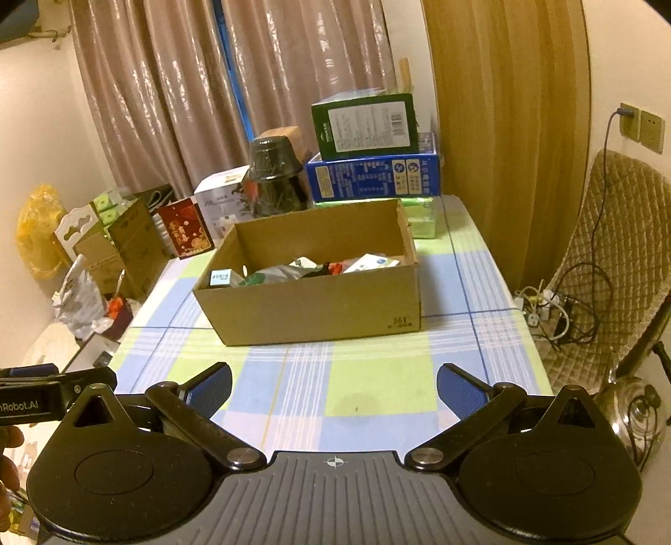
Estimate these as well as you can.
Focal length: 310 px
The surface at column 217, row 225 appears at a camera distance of 0.73m.
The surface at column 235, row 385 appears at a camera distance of 0.45m.
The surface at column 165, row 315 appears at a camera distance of 0.62m.
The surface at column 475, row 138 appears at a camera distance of 0.69m.
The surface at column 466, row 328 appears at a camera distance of 0.45m.
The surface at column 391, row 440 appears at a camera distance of 0.34m.
